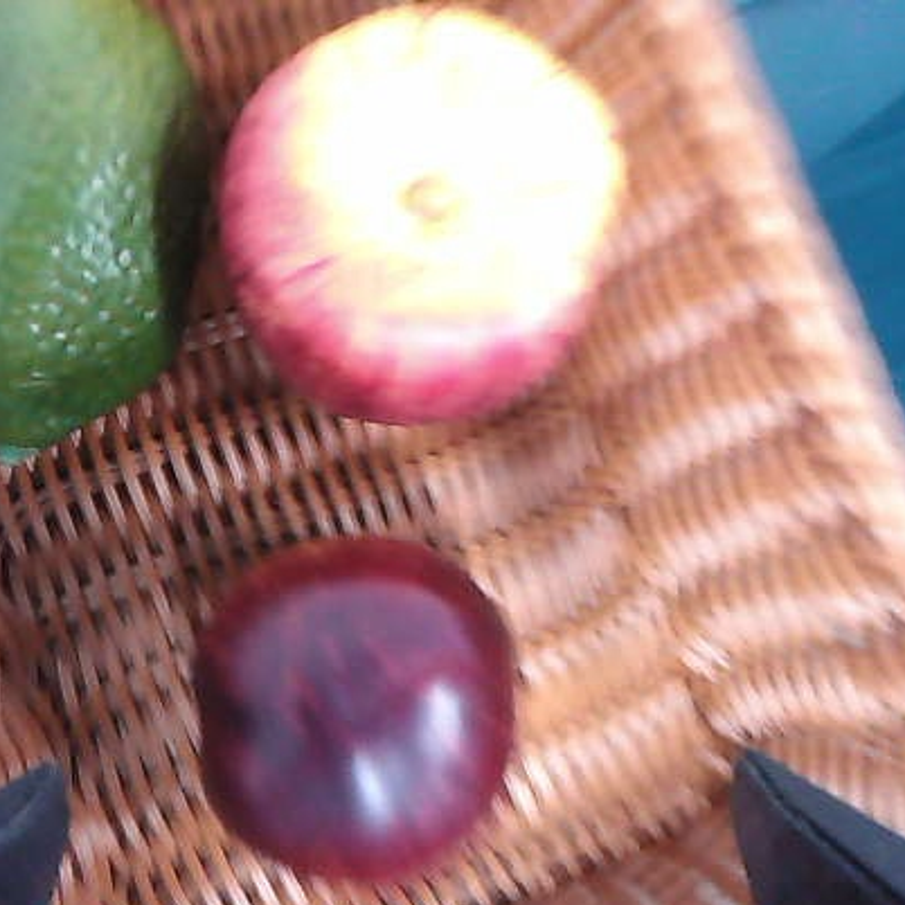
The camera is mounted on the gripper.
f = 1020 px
Question: If the robot shifts sideways to the camera's left, does it go toward or away from the basket at pixel <613, 678>?
(A) toward
(B) away from
Answer: (B)

Question: To slide the basket at pixel <613, 678> away from the centre of the photo, which side of it should I push, left or right?
(A) left
(B) right
Answer: (A)

